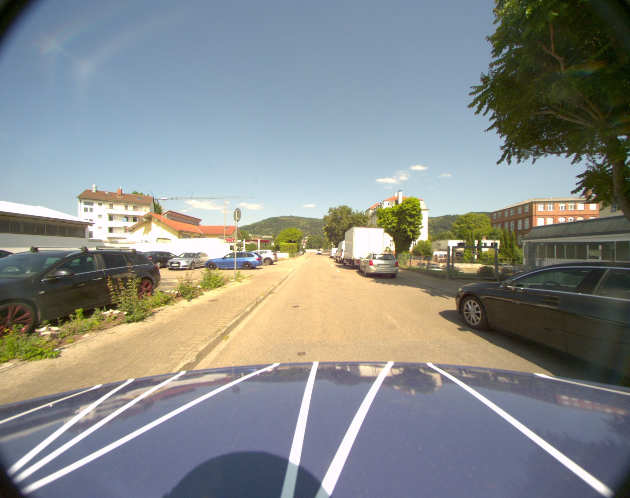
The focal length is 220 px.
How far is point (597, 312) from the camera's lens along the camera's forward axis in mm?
2516

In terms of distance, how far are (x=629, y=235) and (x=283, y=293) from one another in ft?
34.9

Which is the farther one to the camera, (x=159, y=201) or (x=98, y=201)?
(x=159, y=201)

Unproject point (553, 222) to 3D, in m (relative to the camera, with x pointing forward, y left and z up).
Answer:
(58.49, -62.68, 7.53)

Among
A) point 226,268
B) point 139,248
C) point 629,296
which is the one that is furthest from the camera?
point 139,248

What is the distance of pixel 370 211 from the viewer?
75.2 meters

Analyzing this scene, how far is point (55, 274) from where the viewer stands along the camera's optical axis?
426 cm

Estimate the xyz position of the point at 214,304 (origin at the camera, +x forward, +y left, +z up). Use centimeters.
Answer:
(644, 296, -154)

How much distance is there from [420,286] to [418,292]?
2116mm

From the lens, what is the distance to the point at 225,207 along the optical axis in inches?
872

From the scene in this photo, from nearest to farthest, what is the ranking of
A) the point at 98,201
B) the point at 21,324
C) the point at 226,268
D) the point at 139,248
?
1. the point at 21,324
2. the point at 226,268
3. the point at 139,248
4. the point at 98,201

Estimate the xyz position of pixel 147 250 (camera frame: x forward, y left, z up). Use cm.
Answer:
(2231, 1697, 14)

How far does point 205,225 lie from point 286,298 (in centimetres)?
5136

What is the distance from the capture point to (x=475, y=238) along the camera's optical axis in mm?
70472

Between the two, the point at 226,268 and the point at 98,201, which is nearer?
the point at 226,268

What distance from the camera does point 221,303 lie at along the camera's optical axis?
257 inches

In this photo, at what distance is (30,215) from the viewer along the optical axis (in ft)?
47.6

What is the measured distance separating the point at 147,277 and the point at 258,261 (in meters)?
11.1

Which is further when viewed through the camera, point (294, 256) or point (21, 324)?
point (294, 256)

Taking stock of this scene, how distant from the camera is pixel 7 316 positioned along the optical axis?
3.46 meters

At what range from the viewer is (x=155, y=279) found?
6.84 m

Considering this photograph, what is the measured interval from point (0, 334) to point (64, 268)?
1327mm

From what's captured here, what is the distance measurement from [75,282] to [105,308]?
84 cm
